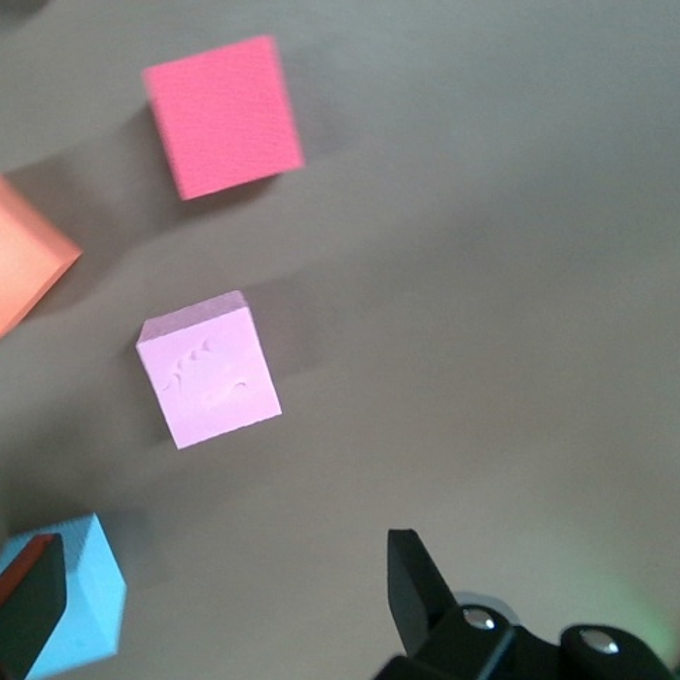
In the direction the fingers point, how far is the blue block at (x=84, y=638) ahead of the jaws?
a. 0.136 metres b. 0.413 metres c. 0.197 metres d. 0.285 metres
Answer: a. 0.136 metres
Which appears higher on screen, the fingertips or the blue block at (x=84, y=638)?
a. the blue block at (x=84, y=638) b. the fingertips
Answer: b. the fingertips
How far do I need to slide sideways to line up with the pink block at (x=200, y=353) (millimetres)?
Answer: left 20 millimetres
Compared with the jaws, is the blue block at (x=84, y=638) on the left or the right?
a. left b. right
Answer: a. left
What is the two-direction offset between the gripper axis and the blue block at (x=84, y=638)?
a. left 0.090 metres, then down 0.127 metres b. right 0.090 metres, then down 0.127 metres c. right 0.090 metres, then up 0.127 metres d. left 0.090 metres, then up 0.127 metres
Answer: a. left 0.090 metres, then down 0.127 metres
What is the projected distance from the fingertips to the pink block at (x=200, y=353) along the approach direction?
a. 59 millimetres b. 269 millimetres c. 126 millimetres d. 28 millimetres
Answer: c. 126 millimetres
